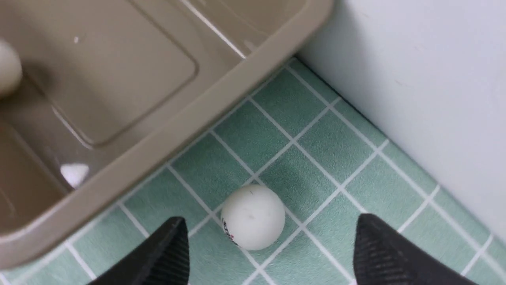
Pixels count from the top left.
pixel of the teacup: not in the image
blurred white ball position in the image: (7, 67)
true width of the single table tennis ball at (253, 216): 3.7 cm
